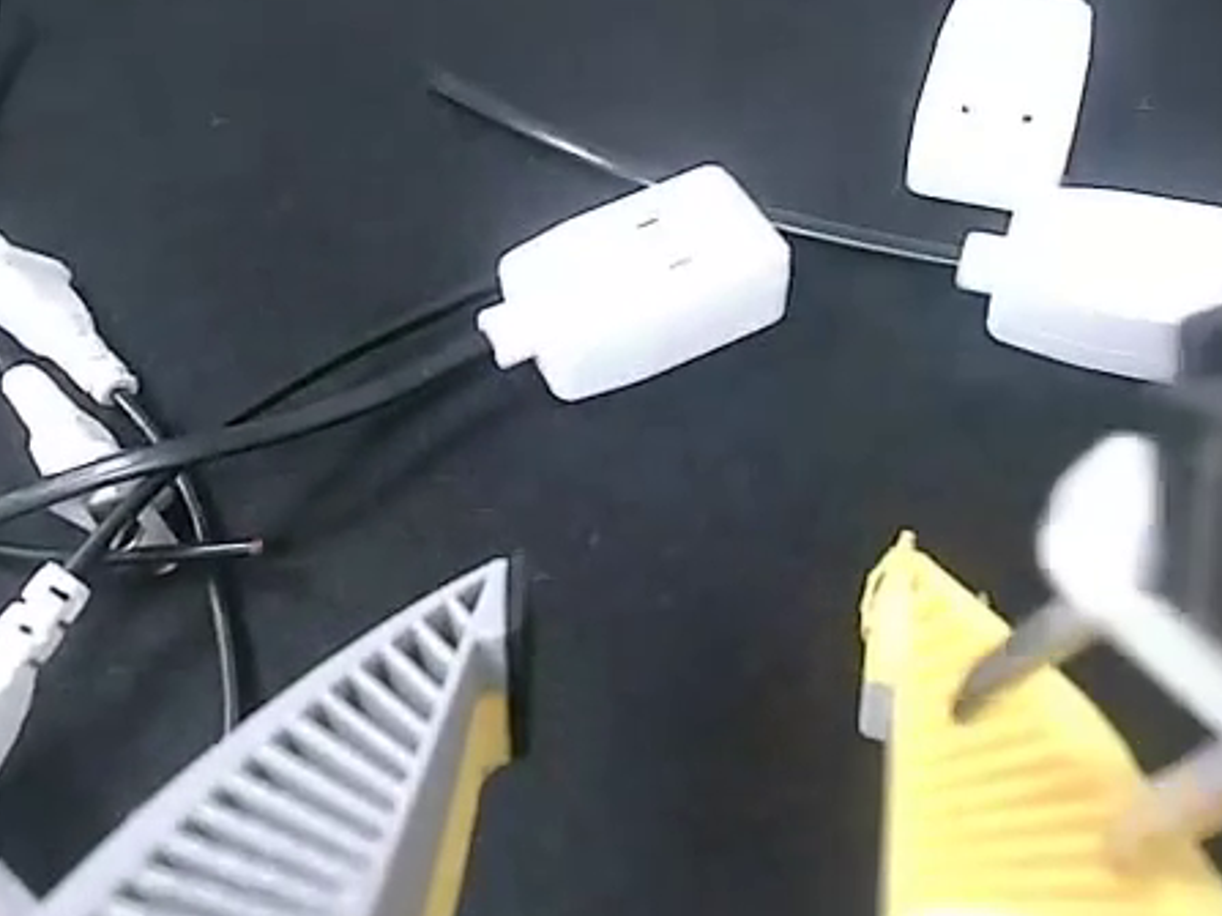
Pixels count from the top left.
Question: Please tell me how long the plug at [671, 272] is. Report lengths in centimeters. Roughly is fine. Digits only.
Answer: 6

Question: what is distance of the plug at [671, 272] to the camera
Report lengths in centimeters. Roughly is fine. Digits only.
Answer: 23

Question: Let's figure out how wide the plug at [671, 272] is. Report lengths in centimeters. Roughly is fine. Digits only.
Answer: 3

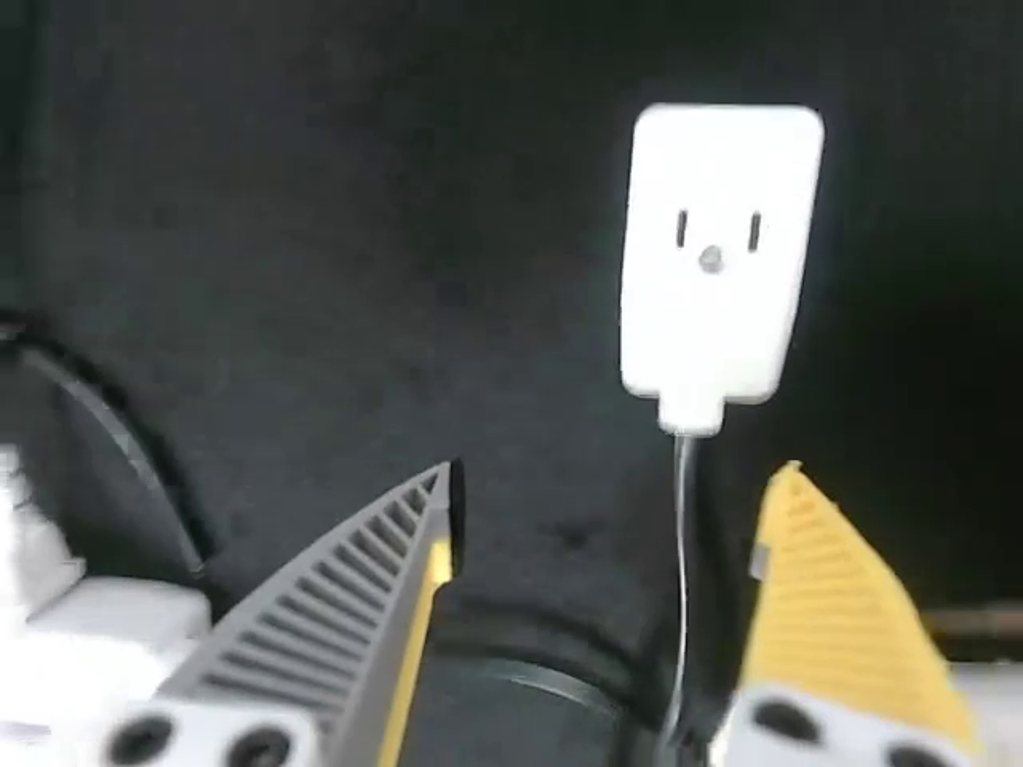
Question: Please tell me how long the white outlet socket block at [723, 182] is. Report lengths in centimeters. Roughly is fine. Digits only.
Answer: 5

Question: what is distance of the white outlet socket block at [723, 182] to the camera
Report lengths in centimeters. Roughly is fine. Digits only.
Answer: 12

Question: Let's figure out how wide the white outlet socket block at [723, 182] is. Report lengths in centimeters. Roughly is fine. Digits only.
Answer: 3

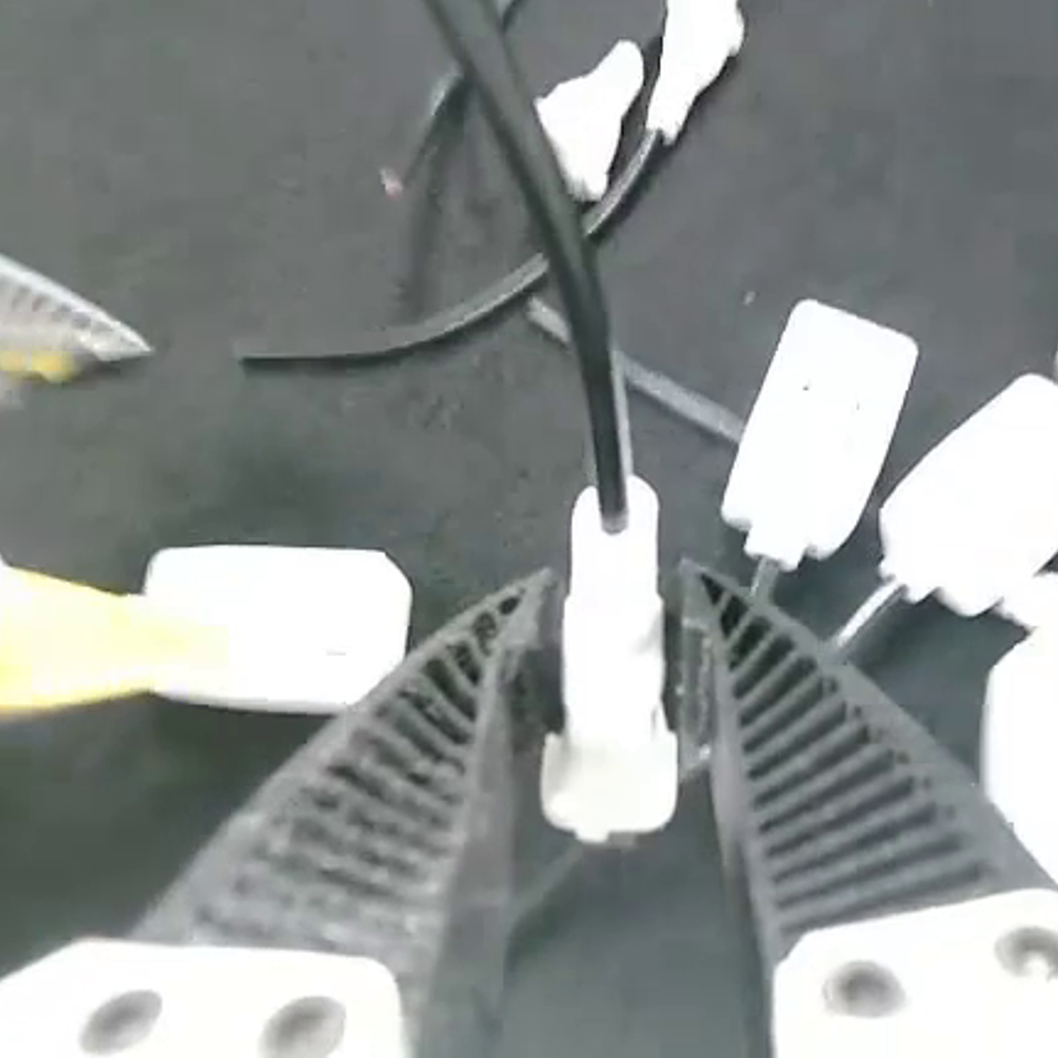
Question: what is distance of the white plug at [703, 38] to the camera
Report lengths in centimeters. Roughly is fine. Digits only.
Answer: 29

Question: Let's figure out how wide the white adapter block at [833, 393] is. Report lengths in centimeters. Roughly is fine. Digits only.
Answer: 3

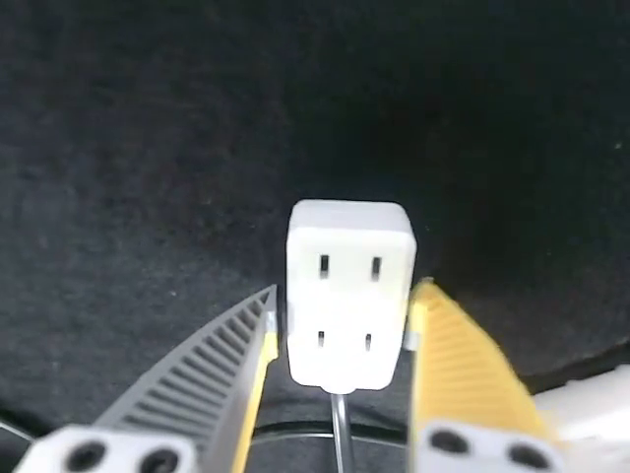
Question: what is distance of the white adapter block at [350, 250] to the camera
Report lengths in centimeters. Roughly is fine. Digits only.
Answer: 10

